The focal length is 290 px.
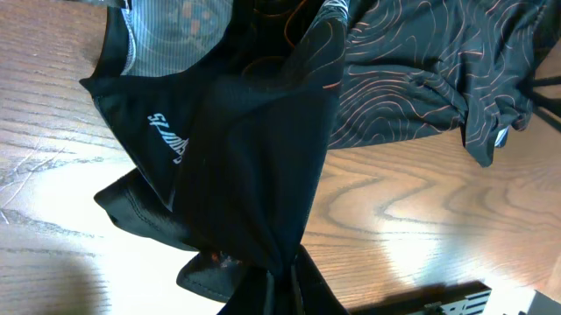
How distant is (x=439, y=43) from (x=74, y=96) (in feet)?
1.237

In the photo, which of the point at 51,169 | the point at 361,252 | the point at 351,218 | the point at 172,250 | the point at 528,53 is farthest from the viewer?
the point at 528,53

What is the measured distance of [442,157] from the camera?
410 millimetres

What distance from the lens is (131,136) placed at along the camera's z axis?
0.211 meters

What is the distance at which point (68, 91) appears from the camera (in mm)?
200

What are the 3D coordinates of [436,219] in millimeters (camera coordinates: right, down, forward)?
(242, 97, 446)

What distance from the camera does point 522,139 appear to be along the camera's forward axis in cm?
50.0

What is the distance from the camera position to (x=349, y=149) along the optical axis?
0.329 metres

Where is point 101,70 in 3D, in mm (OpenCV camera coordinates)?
(-130, -63, 202)

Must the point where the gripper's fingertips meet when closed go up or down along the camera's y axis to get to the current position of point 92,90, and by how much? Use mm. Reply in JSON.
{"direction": "up", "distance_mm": 82}

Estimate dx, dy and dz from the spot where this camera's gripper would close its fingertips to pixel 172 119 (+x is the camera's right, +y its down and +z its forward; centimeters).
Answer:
(-8.4, -6.4, 12.4)

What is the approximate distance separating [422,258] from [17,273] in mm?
502

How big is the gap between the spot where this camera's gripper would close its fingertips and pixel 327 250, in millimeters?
281

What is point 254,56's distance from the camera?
9.53 inches

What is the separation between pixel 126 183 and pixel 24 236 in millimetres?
81

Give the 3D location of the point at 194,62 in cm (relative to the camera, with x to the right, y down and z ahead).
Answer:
(-7.1, -7.6, 22.7)

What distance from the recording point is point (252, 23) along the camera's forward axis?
0.775 ft

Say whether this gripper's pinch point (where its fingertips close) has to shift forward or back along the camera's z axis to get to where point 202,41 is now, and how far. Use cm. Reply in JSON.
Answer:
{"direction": "forward", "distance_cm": 13.0}

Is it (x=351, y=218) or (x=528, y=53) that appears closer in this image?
(x=351, y=218)

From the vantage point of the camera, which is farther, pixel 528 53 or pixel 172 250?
pixel 528 53

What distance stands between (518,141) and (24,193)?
670 mm

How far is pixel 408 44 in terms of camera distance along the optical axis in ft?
1.052

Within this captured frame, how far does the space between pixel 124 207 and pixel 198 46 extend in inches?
5.56

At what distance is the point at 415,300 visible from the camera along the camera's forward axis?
48.3 cm

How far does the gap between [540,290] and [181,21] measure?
105.0 centimetres

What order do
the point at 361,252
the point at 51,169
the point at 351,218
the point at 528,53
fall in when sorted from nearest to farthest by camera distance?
the point at 51,169 → the point at 351,218 → the point at 361,252 → the point at 528,53

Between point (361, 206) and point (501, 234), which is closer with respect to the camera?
point (361, 206)
